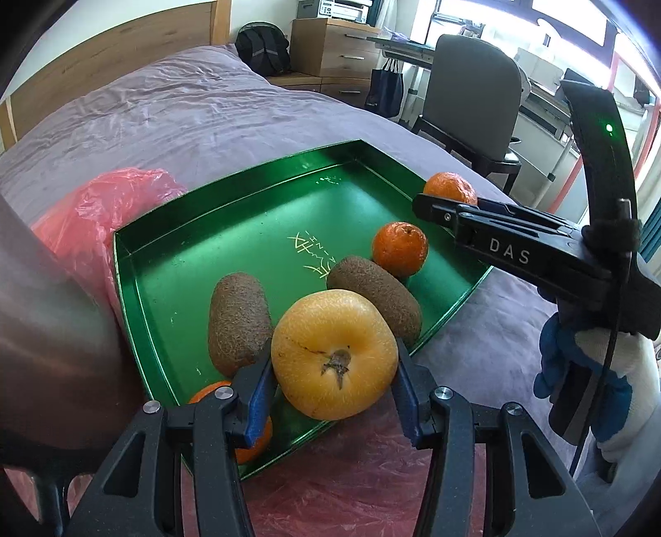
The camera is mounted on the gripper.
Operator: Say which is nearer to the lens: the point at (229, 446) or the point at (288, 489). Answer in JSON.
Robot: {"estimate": "point at (229, 446)"}
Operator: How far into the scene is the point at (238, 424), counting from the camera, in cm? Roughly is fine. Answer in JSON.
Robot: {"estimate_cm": 6}
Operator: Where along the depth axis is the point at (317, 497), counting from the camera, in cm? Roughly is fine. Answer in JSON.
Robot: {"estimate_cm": 10}
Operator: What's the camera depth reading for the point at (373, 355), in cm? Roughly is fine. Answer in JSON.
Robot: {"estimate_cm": 9}
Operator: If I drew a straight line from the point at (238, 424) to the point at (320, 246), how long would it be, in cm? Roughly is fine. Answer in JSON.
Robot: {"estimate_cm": 17}
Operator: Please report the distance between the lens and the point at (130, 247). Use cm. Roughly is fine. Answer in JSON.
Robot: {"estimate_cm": 18}
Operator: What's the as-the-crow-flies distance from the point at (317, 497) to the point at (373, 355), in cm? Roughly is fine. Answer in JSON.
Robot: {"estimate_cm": 9}
